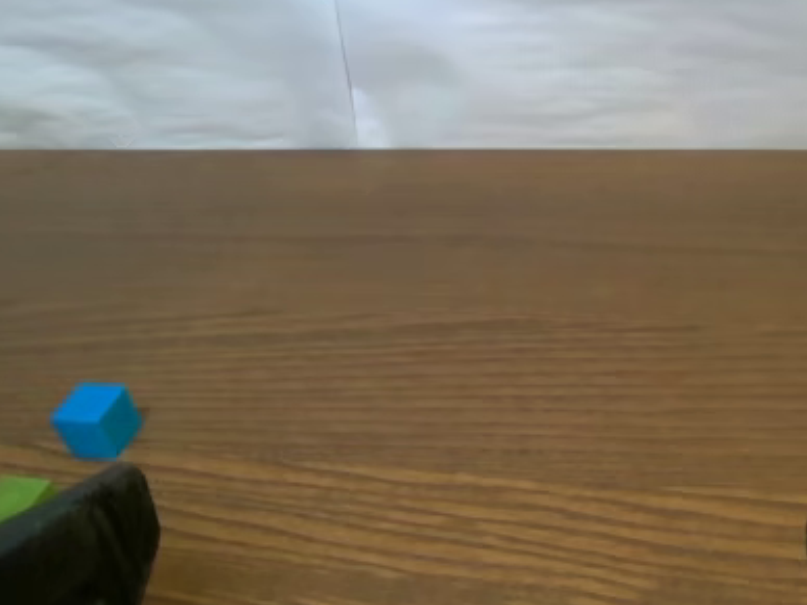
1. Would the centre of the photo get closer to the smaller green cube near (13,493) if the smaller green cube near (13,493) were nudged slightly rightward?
yes
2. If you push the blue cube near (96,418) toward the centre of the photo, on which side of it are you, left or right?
left
